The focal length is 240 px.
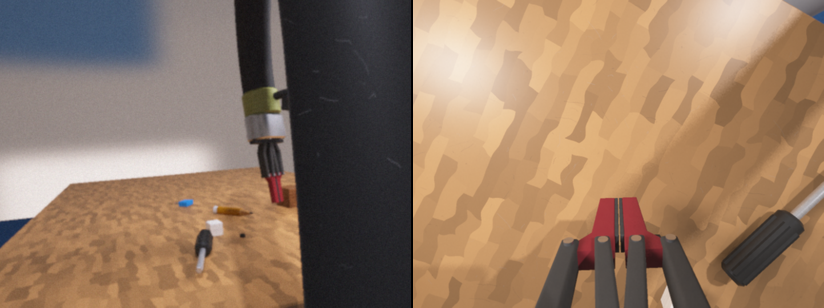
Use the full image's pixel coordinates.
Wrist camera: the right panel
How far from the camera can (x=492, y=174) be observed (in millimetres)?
212

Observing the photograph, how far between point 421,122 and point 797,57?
0.33 m

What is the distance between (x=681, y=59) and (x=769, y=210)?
0.16 meters

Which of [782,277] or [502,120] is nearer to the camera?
[502,120]

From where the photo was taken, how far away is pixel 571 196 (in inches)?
8.52

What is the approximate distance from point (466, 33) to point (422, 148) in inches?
4.06

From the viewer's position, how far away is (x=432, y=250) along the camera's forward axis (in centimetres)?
21.6

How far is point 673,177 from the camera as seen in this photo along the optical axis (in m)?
0.22

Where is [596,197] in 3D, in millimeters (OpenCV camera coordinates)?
(-20, 38, 217)

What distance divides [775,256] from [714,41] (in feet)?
0.61

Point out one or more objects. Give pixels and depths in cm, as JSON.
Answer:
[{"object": "screwdriver", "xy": [768, 241], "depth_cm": 20.3}]

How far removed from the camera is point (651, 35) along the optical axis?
0.20m

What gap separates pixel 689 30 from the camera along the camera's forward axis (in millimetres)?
206

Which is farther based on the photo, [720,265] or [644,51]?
[720,265]

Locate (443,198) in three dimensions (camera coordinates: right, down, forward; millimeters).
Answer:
(-151, 38, 212)

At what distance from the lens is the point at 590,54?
20.5cm

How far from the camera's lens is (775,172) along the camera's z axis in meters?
0.22
